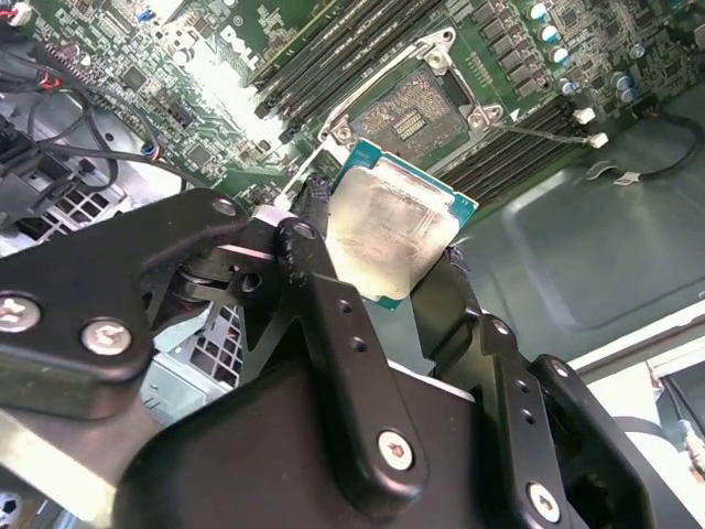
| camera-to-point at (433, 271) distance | 14.9 cm. |
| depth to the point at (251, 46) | 25.5 cm. |
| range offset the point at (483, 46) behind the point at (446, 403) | 16.6 cm. |
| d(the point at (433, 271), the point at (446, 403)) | 6.8 cm. |
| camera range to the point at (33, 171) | 23.5 cm. |
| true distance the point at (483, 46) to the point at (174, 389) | 30.3 cm. |
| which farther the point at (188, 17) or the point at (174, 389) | The point at (174, 389). |
